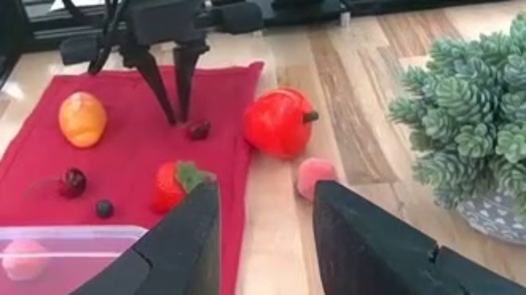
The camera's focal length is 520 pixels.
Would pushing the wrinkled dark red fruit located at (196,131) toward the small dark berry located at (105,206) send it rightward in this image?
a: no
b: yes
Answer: a
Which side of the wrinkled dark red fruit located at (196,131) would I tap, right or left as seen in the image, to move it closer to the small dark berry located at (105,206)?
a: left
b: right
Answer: b
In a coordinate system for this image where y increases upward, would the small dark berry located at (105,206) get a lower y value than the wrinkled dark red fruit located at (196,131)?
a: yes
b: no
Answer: a
